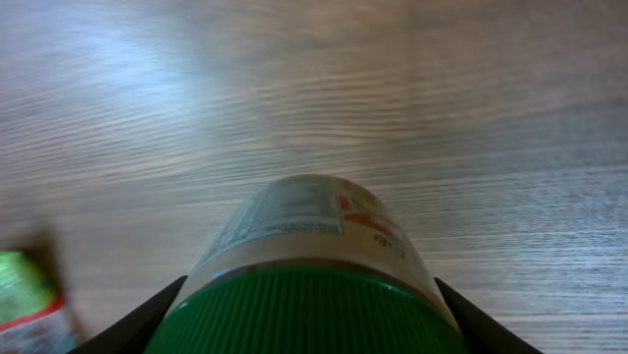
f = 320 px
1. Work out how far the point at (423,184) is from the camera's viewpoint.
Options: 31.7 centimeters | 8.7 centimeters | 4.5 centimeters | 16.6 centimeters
16.6 centimeters
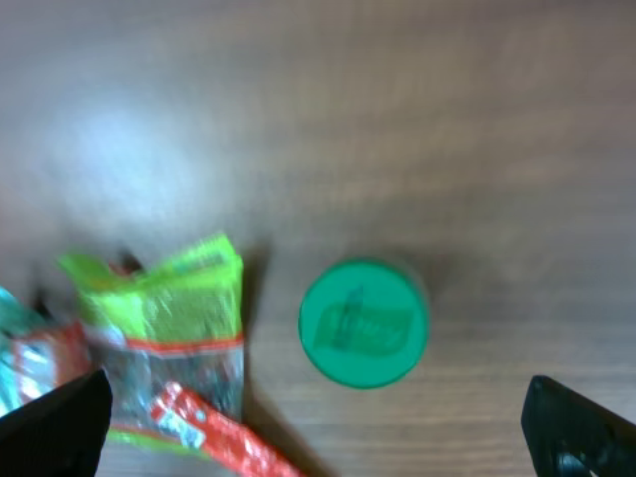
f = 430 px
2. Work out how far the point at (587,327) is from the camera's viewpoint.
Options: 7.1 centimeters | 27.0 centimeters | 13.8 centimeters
27.0 centimeters
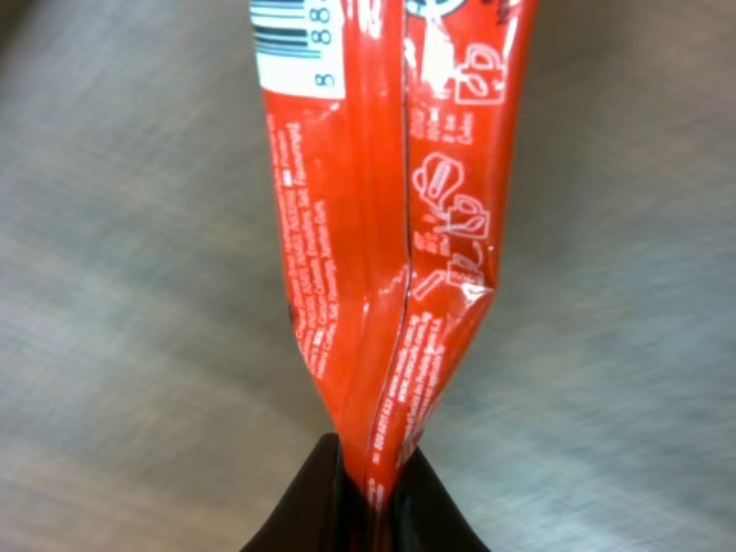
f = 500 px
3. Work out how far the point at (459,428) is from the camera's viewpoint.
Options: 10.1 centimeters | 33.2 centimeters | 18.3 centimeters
10.1 centimeters
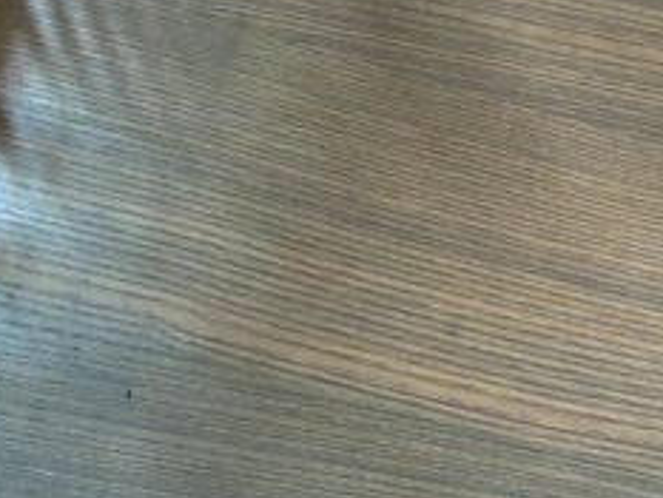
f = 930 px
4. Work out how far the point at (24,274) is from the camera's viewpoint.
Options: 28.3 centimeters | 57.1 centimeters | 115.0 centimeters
28.3 centimeters
